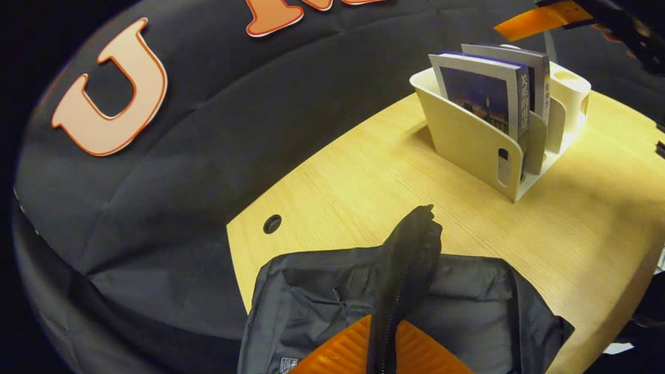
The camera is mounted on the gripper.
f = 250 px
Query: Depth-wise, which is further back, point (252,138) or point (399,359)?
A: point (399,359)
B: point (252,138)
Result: B: point (252,138)
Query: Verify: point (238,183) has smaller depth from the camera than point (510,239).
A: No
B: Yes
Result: A: No
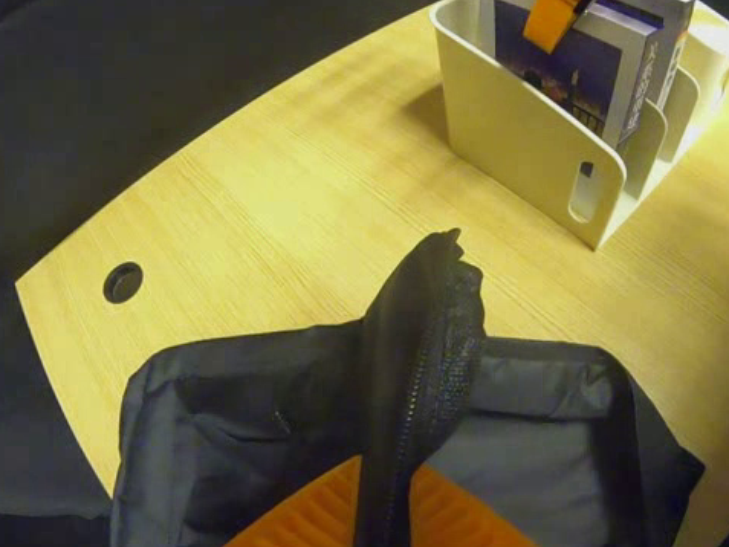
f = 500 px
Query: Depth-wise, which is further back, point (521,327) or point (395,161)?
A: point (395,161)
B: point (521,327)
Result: A: point (395,161)
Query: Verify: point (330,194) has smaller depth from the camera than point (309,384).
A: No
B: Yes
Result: A: No
